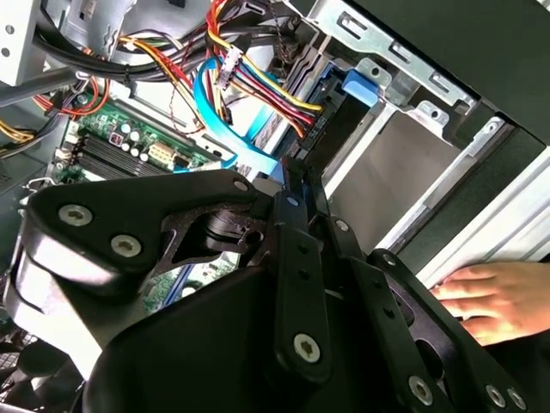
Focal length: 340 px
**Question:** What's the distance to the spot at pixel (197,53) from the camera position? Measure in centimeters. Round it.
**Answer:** Somewhere near 24cm.

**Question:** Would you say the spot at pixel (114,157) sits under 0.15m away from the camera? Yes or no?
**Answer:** No.

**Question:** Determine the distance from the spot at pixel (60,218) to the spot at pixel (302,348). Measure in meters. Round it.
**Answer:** Looks like 0.05m.

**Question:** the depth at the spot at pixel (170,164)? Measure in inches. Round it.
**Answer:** Approximately 13in.

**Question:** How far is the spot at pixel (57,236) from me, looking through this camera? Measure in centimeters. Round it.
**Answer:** 6cm from the camera.

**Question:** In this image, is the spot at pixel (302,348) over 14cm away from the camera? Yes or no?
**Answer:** No.

